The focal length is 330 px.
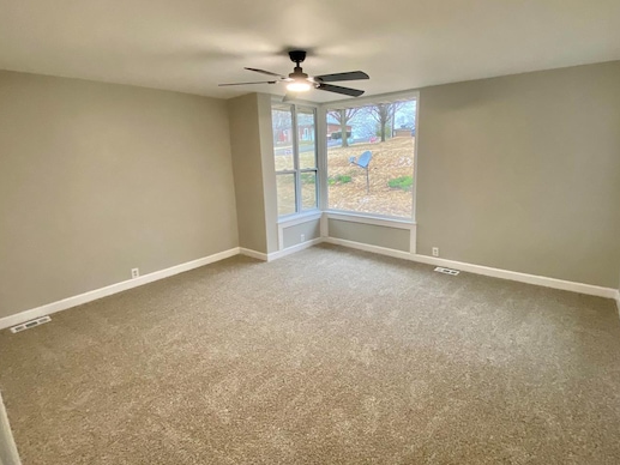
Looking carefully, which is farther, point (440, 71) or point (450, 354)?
point (440, 71)

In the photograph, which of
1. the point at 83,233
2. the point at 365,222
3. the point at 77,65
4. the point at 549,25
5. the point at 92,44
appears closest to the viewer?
the point at 549,25

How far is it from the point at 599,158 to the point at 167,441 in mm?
4088

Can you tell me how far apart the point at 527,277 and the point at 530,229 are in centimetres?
55

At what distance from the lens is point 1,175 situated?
3.08m

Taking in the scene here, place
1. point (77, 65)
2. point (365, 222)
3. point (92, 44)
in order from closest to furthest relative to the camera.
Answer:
point (92, 44) → point (77, 65) → point (365, 222)

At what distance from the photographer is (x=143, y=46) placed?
7.78 ft

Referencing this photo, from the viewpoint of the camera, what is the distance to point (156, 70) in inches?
119

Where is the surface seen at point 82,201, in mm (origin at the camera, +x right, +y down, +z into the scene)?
(-2303, -328, 3559)

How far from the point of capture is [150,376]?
8.08 feet

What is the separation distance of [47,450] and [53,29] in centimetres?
240

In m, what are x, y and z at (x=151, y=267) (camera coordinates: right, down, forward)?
(-1.88, 0.41, 4.19)

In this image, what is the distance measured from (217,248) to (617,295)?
15.2 ft

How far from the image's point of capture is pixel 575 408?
1931 millimetres

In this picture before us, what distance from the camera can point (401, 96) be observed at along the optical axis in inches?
163

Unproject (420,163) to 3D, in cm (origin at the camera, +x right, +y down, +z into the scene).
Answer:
(143, -89, 413)

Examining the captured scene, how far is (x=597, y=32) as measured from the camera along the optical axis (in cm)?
204

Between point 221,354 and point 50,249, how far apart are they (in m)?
2.13

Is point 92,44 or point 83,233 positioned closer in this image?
point 92,44

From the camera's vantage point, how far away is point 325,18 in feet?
6.18

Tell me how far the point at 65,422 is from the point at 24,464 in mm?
248

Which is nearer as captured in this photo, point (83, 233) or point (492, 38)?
point (492, 38)

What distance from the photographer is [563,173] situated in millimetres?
3150
